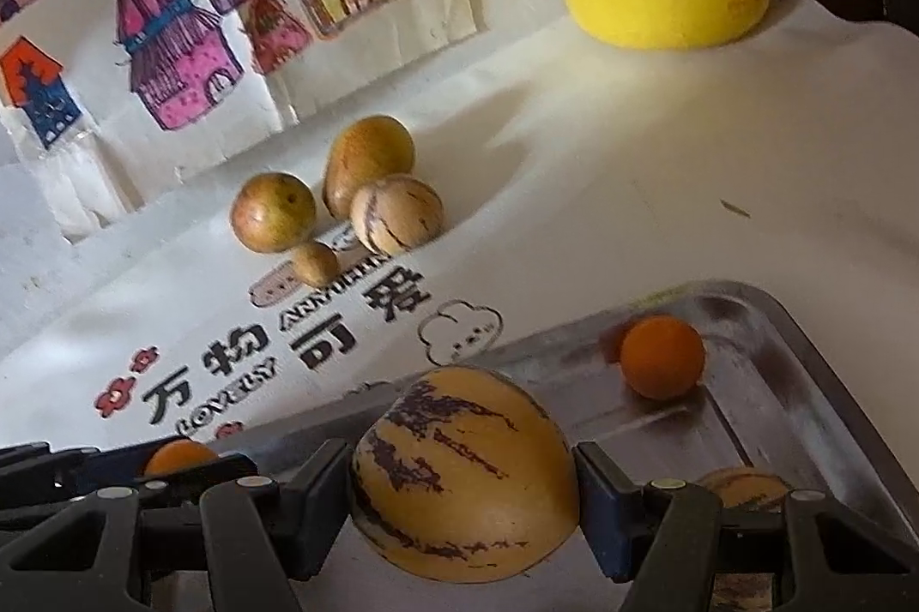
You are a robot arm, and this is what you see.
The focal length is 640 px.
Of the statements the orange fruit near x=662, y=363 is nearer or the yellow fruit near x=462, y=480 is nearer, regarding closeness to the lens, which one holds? The yellow fruit is nearer.
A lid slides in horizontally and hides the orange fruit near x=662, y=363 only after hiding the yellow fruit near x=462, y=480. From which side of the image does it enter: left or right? Left.
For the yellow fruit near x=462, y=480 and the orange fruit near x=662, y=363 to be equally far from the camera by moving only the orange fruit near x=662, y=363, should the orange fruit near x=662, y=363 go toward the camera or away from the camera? Toward the camera.
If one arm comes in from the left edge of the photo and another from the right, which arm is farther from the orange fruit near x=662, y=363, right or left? Left.
